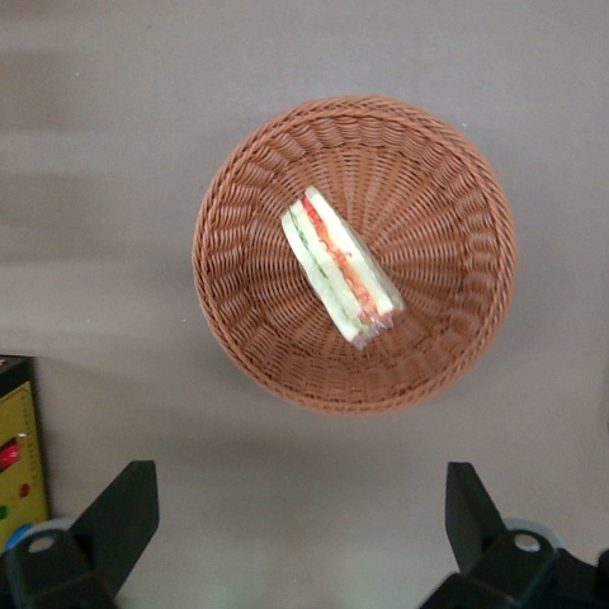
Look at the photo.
Verify: width of the basket > 23 cm? Write 1 for yes and 0 for no.
Answer:
1
From where this photo was taken, how far away is the basket?
Answer:
Approximately 46.5 cm.
